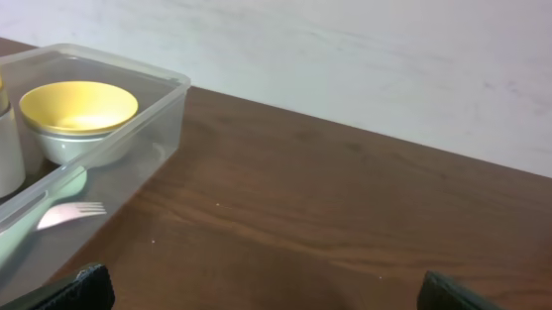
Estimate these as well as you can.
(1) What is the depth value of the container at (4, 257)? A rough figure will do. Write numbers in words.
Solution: Two hundred millimetres
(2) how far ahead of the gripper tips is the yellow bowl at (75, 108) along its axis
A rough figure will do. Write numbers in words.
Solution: Three hundred fifteen millimetres
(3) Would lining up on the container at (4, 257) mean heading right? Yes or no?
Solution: No
